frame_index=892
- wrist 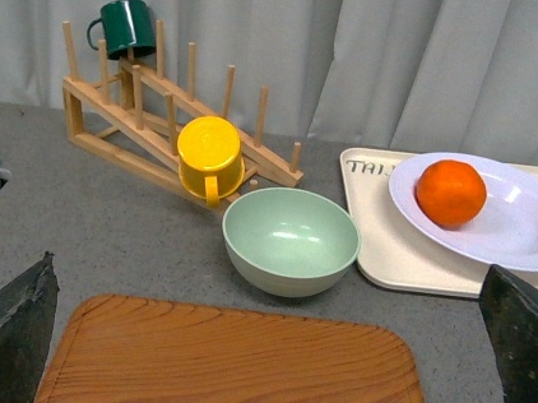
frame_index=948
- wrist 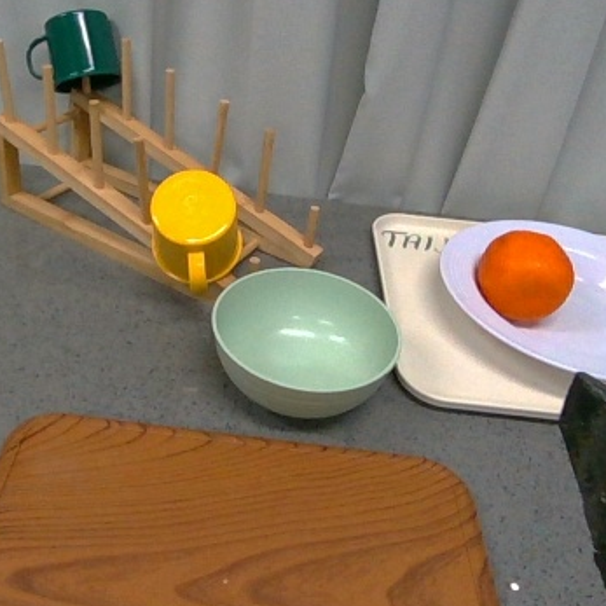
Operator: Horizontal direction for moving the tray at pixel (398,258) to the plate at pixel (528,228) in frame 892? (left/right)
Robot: right
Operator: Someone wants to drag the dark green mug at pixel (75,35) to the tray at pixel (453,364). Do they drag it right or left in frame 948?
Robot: right
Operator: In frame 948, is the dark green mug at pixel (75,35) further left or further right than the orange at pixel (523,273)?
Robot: left
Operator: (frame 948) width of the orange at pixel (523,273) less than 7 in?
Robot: yes
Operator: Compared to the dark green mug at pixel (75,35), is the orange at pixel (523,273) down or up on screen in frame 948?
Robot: down
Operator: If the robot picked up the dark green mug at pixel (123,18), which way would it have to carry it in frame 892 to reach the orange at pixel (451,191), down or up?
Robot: down
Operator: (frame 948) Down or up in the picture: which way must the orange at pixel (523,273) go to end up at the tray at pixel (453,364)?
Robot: down
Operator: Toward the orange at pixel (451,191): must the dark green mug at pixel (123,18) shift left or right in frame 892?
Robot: right
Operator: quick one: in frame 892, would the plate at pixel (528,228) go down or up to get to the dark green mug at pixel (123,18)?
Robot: up
